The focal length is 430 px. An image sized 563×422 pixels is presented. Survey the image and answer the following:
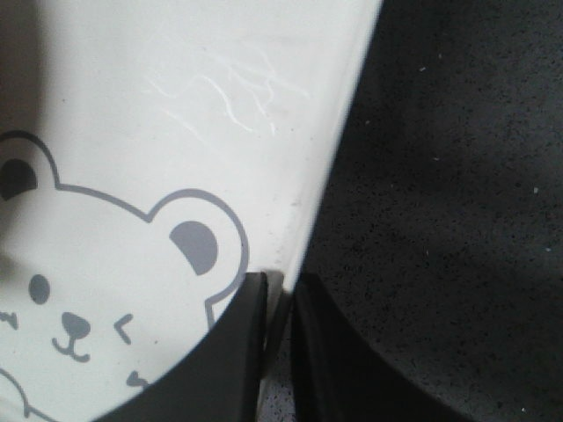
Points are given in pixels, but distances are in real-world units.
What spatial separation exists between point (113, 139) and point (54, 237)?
4.5 centimetres

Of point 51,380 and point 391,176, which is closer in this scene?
point 51,380

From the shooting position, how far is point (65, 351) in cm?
16.5

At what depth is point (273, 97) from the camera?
14.2 cm

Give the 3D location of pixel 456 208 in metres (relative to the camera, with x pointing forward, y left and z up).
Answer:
(0.233, -0.092, -0.007)

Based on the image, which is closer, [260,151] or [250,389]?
[250,389]

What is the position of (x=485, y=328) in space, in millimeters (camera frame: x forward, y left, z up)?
(219, -100, -66)

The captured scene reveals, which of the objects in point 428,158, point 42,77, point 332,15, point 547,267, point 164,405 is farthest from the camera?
point 428,158

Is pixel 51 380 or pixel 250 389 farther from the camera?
pixel 51 380

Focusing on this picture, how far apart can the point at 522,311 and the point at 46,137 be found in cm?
22.6

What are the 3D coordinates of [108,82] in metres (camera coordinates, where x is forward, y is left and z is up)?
(0.156, 0.062, 0.041)

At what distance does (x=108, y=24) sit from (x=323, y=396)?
14.4 cm

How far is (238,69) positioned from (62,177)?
3.10 inches

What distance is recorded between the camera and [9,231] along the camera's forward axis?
0.556ft

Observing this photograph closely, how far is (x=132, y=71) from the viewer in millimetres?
154

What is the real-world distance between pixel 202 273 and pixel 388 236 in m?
0.124

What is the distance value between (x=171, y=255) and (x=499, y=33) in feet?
0.691

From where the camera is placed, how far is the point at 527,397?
209 mm

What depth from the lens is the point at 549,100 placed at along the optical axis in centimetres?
22.9

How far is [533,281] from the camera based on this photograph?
0.217m

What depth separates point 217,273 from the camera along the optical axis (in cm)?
14.8

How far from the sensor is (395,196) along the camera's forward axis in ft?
0.795

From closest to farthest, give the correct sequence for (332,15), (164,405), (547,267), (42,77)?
(164,405), (332,15), (42,77), (547,267)
